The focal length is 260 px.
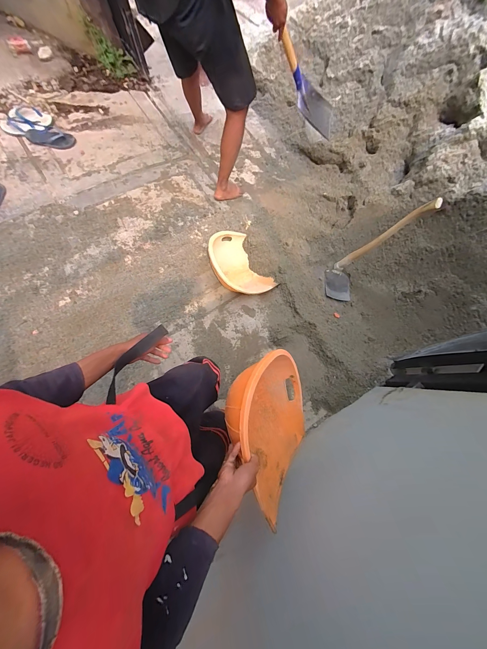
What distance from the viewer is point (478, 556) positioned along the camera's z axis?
1.297 feet

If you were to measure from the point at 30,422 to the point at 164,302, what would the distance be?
1.235 metres

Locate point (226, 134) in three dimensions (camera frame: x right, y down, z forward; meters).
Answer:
(-0.094, -1.066, 1.445)

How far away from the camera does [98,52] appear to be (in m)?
1.717

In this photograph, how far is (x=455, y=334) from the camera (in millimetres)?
1233

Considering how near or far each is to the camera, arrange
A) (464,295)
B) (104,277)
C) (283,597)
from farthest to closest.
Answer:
(104,277)
(464,295)
(283,597)

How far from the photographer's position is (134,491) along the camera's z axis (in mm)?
299

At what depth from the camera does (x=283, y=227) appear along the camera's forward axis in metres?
1.704

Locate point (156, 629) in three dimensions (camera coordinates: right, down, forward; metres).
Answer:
(-0.100, 0.352, 0.298)

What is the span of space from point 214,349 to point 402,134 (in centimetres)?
167.0

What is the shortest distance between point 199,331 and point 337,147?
5.175 ft

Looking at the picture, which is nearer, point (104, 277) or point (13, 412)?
point (13, 412)

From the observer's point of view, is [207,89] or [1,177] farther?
[207,89]

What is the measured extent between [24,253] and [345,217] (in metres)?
1.868

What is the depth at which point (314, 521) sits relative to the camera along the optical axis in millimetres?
629

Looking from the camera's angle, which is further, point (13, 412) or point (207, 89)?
point (207, 89)

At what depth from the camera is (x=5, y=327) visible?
126.4 cm

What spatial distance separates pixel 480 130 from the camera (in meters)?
1.168

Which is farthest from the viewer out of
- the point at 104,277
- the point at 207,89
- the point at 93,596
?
the point at 207,89

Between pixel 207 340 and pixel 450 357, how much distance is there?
103.9cm

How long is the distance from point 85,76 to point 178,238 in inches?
53.88

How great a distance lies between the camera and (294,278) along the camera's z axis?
151.0 cm

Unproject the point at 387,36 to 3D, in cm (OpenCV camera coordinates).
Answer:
(88.3, -177.0, 158.6)
